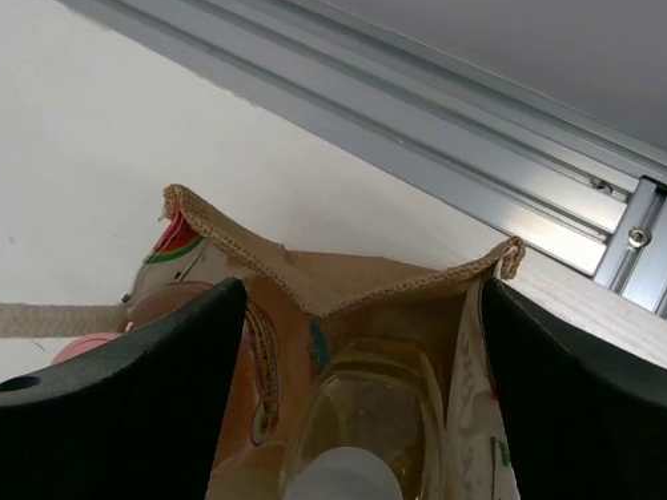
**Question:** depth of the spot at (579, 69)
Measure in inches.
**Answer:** about 12 inches

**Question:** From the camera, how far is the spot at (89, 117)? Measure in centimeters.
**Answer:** about 38 centimeters

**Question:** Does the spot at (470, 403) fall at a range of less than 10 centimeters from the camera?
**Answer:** no

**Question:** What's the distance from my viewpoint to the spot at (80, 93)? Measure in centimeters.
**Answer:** about 39 centimeters

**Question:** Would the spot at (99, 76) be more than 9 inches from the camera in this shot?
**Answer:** yes

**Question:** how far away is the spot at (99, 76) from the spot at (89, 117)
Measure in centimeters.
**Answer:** about 3 centimeters

